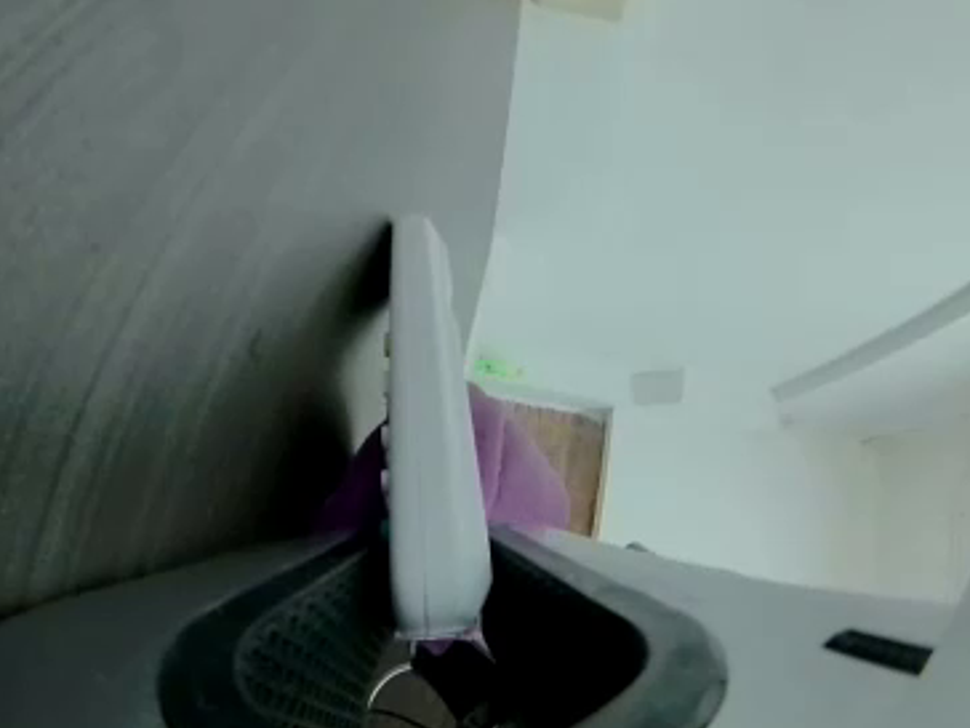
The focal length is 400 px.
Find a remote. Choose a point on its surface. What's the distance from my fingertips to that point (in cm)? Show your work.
Where the fingertips would meet: pixel (458, 517), depth ≈ 11.0 cm
Remote: pixel (433, 417), depth ≈ 10.0 cm
Forward = object depth − fingertip depth = 10.0 − 11.0 = -1.0 cm
Right of the fingertips ≈ -0.7 cm
Down from the fingertips ≈ -3.2 cm
Total distance = √(forward² + right² + down²) = √((-1.0)² + (-0.7)² + (-3.2)²) = 3.4 cm
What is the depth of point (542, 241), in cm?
102.5
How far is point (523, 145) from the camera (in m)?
0.774
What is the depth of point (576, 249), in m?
1.014
